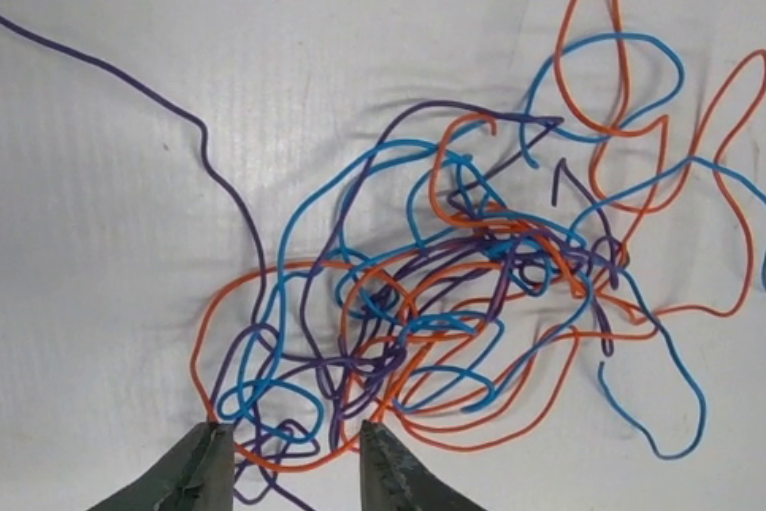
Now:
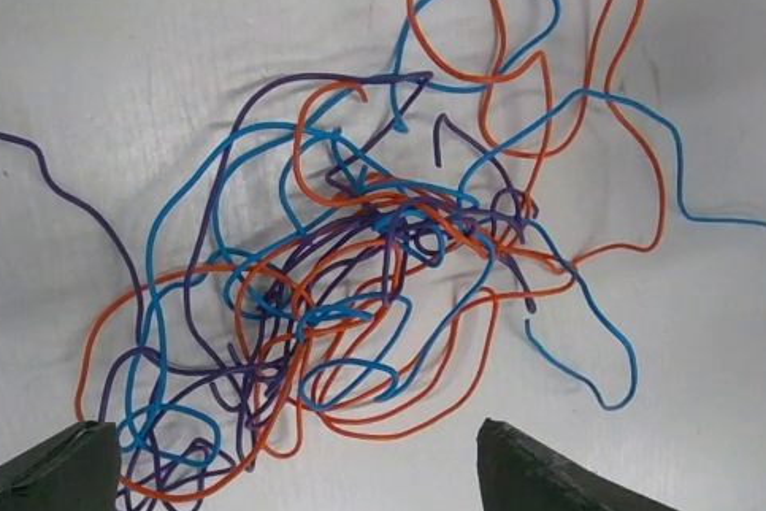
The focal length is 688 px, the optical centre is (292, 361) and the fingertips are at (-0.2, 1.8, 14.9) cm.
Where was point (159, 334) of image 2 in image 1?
[280, 315]
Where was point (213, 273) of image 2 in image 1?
[329, 269]
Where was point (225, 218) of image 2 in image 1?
[350, 220]
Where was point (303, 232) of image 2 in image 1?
[422, 244]
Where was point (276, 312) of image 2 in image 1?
[379, 314]
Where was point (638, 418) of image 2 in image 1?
[689, 474]
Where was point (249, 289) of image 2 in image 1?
[360, 289]
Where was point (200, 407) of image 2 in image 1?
[297, 390]
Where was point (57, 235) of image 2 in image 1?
[199, 210]
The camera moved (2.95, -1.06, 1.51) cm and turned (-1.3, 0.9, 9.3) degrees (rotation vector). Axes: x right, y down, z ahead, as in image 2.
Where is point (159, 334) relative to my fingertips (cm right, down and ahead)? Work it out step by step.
In image 1: (280, 315)
Lens distortion: small
With the camera's turn undone = (280, 315) rotated by (1.3, -0.9, -9.3) degrees = (261, 303)
Disparity in x = 261 − 159 = 102 px
Pixels from centre = 261 − 292 = -31 px
Depth = (focal length × move right − pixels from centre × move ahead) ÷ disparity = (688 × 2.95 − (-31) × 1.51) ÷ 102 = (2029.6 − (-46.81)) ÷ 102 = 2076.41 ÷ 102 = 20.4 cm
Right of the camera = (x − centre x) × depth ÷ focal length = (159 − 292) × 20.4 ÷ 688 = -3.9 cm
Down from the camera = (y − centre y) × depth ÷ focal length = (334 − 361) × 20.4 ÷ 688 = -0.8 cm
From the fingertips = (right, down, depth) − fingertips = (-3.9, -0.8, 20.4) − (-0.2, 1.8, 14.9) = (-3.7, -2.6, 5.5) cm
Between the fingers? no
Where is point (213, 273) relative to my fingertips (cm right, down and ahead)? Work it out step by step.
In image 1: (329, 269)
Lens distortion: small
With the camera's turn undone = (329, 269) rotated by (1.3, -0.9, -9.3) degrees = (302, 249)
Disparity in x = 302 − 213 = 89 px
Pixels from centre = 302 − 292 = 10 px
Depth = (focal length × move right − pixels from centre × move ahead) ÷ disparity = (688 × 2.95 − 10 × 1.51) ÷ 89 = (2029.6 − 15.1) ÷ 89 = 2014.5 ÷ 89 = 22.6 cm
Right of the camera = (x − centre x) × depth ÷ focal length = (213 − 292) × 22.6 ÷ 688 = -2.6 cm
Down from the camera = (y − centre y) × depth ÷ focal length = (273 − 361) × 22.6 ÷ 688 = -2.9 cm
From the fingertips = (right, down, depth) − fingertips = (-2.6, -2.9, 22.6) − (-0.2, 1.8, 14.9) = (-2.4, -4.7, 7.7) cm
Between the fingers? no
